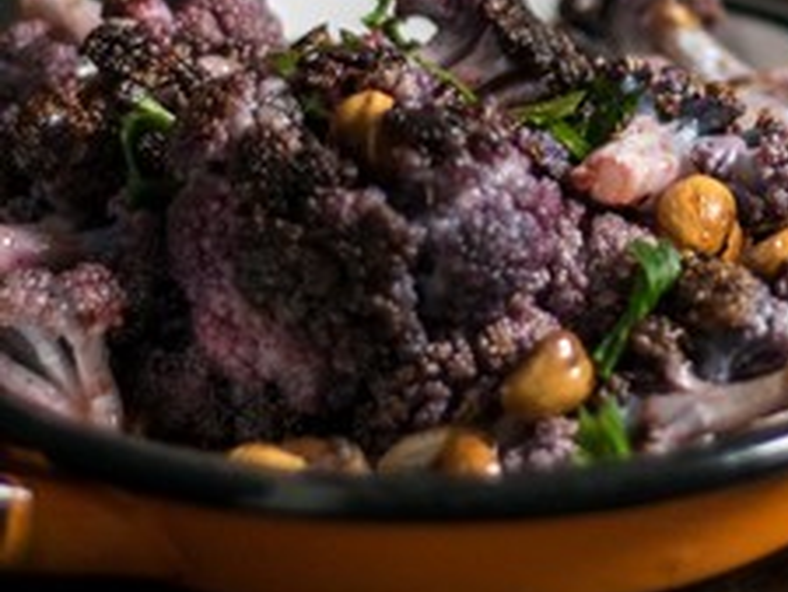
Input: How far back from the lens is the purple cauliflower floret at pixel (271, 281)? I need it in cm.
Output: 83.7 cm.
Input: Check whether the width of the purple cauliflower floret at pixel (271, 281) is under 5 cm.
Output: No.
